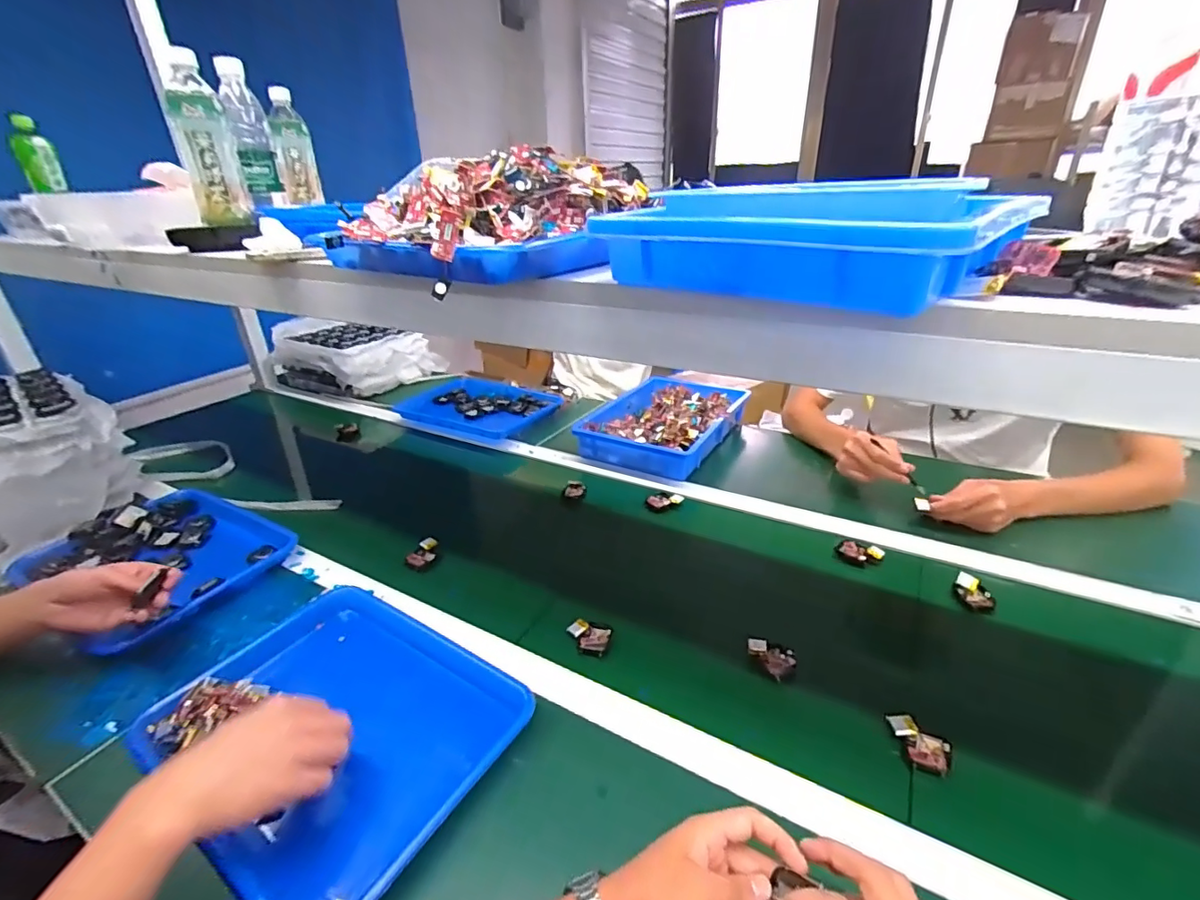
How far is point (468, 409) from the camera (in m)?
1.249
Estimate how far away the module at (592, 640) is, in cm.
63.2
